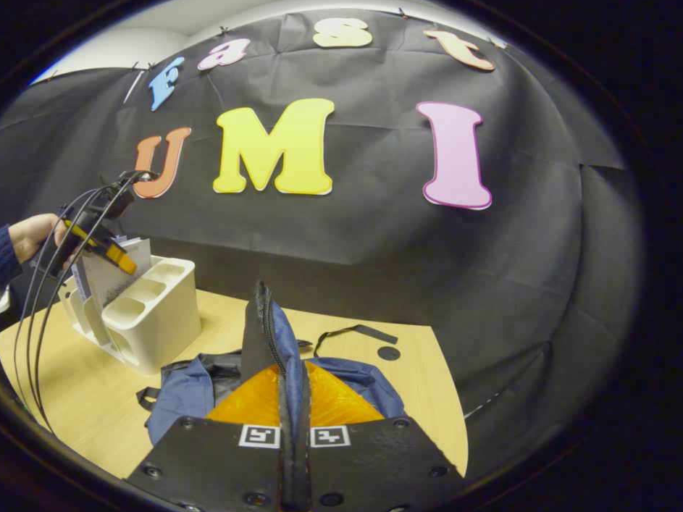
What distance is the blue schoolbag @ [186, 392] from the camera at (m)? 0.242 m
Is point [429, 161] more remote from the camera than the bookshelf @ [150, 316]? Yes
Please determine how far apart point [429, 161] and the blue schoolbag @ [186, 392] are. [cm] 65.8 cm
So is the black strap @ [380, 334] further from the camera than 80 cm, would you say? No
